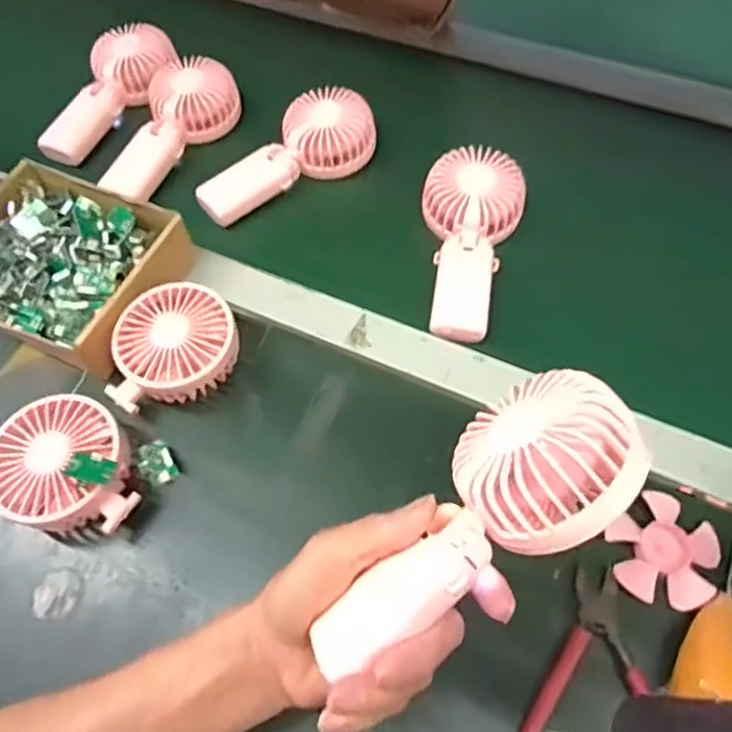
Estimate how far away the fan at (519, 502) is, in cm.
29.1
